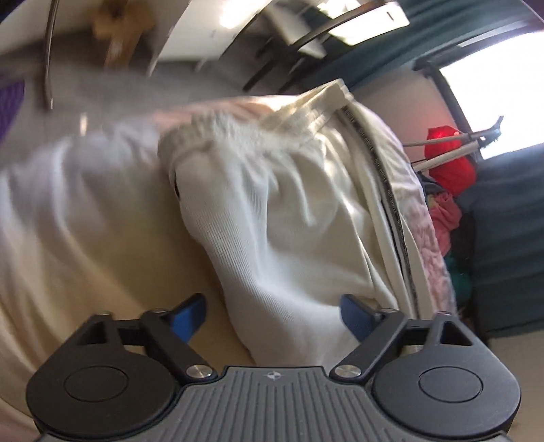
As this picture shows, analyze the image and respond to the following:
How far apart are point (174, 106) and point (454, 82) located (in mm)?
1756

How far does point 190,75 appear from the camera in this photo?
104.8 cm

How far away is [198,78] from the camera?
107.6cm

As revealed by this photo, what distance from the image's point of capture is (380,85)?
1.414 metres

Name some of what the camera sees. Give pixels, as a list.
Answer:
- bed [85,245]
- cream trousers [282,218]

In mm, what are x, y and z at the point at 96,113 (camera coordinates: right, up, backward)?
(-682, 484, -722)

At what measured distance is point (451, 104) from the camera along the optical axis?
1.211 metres

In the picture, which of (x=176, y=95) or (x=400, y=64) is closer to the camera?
(x=176, y=95)

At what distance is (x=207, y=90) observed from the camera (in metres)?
1.103

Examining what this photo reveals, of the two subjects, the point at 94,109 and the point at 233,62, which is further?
the point at 233,62

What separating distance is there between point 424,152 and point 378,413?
1.548 meters

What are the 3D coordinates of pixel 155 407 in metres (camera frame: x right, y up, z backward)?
(-0.027, -0.039, -0.045)

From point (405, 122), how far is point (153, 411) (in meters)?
1.874

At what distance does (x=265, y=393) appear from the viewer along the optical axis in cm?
5.4

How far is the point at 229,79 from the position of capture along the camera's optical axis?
121.4 cm

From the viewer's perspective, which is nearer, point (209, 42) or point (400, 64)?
point (209, 42)

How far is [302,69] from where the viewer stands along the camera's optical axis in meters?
1.435

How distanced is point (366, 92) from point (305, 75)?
0.445 metres
